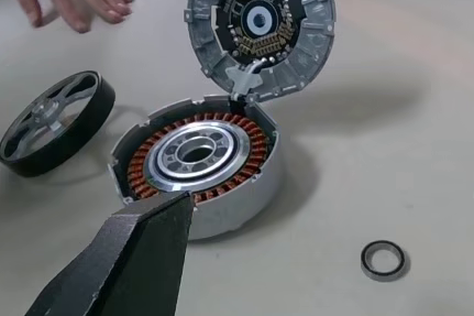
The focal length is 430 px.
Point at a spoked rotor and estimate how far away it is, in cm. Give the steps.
Position in the image: (57, 121)
Edges: (11, 170), (102, 79)
Apparent size = √((102 − 11)² + (170 − 79)²) = 129 px
Actual size ≈ 7.6 cm
Depth = focal length × actual size / apparent size = 430 × 7.6 / 129 = 25.3 cm
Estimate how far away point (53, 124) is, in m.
0.260
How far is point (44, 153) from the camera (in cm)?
24.8
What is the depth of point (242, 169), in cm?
21.5
